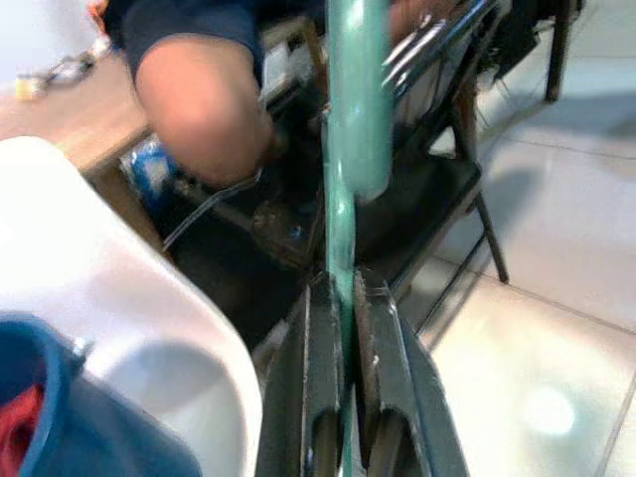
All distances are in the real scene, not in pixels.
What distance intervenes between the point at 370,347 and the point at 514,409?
2.833 feet

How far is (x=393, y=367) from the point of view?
69 mm

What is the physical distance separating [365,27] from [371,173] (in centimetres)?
2.9

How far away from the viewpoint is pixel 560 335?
0.848m

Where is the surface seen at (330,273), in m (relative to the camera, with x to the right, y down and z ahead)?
(0.000, 0.010, 0.097)

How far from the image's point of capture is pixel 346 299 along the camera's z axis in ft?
0.311

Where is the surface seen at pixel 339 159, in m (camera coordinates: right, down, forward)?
(0.002, -0.016, 0.089)

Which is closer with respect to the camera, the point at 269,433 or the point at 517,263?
the point at 269,433

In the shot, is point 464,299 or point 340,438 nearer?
point 340,438

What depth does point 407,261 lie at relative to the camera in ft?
2.374

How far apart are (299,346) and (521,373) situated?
0.894m

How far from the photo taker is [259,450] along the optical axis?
62mm

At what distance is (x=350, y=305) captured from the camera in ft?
0.309

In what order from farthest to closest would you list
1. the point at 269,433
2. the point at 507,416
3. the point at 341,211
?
the point at 507,416, the point at 341,211, the point at 269,433

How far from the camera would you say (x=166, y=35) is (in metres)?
0.456

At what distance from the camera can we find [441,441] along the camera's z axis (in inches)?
2.42

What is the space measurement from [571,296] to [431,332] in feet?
1.027

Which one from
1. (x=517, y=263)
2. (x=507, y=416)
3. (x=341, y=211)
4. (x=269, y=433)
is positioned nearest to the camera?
(x=269, y=433)

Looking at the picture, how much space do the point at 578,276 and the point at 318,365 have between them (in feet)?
3.353

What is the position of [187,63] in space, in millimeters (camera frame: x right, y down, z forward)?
(-156, -187, 441)

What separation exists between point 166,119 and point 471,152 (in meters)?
0.609

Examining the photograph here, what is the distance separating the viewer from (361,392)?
73 mm

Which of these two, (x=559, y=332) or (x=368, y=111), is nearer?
(x=368, y=111)
